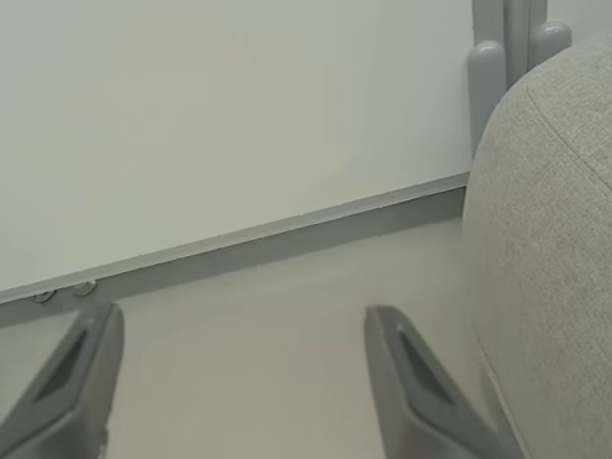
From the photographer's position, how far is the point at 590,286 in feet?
1.034

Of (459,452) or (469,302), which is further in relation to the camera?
(469,302)

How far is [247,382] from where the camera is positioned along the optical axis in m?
0.686

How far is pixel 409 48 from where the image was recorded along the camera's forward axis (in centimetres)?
67.8

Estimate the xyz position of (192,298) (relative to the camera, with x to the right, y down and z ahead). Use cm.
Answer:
(-15.6, 9.6, 82.3)

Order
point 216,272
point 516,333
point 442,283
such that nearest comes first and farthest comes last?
1. point 516,333
2. point 442,283
3. point 216,272

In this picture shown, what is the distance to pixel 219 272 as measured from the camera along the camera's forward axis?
2.798ft

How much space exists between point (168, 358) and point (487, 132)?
1.556ft

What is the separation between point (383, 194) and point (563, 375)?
0.468m

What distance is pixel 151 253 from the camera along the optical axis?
0.794 metres

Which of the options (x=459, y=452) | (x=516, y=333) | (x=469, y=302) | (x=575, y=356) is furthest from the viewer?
(x=469, y=302)

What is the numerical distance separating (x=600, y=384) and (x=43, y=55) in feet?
1.929

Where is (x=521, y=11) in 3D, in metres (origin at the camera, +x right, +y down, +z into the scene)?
(0.218, -0.222, 0.673)

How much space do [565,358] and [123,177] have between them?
544mm

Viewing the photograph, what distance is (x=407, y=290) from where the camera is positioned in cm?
74.6

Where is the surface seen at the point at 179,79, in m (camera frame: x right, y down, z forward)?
(-0.138, -0.163, 0.664)

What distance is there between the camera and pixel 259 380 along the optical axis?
27.00 inches

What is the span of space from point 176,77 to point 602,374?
0.514m

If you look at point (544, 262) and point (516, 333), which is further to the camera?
point (516, 333)

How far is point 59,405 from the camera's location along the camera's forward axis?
0.258ft

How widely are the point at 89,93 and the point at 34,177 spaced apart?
0.441 feet

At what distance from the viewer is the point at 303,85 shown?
0.687m

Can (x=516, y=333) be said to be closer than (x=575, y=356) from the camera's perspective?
No
